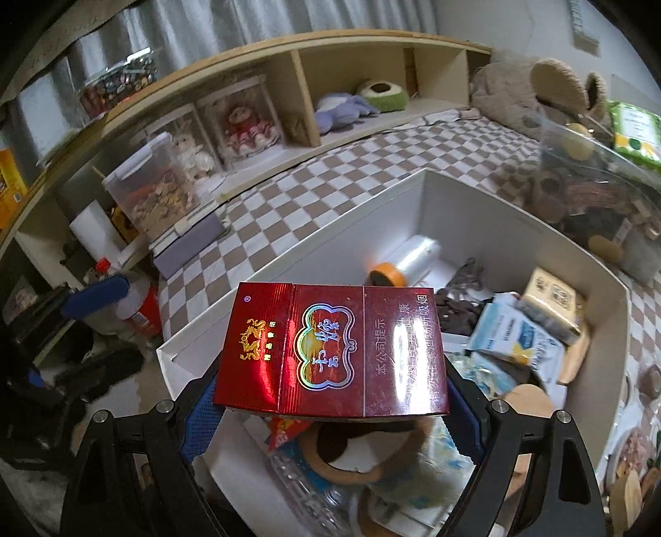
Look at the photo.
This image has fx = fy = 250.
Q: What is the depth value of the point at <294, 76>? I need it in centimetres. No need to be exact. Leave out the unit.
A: 40
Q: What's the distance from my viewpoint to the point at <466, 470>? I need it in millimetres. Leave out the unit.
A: 98
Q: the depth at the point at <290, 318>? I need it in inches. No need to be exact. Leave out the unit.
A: 4
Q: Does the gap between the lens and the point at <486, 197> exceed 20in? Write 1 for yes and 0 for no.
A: 0
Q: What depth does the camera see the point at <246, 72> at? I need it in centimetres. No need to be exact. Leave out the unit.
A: 39
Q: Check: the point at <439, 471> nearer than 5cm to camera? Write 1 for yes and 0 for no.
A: 0
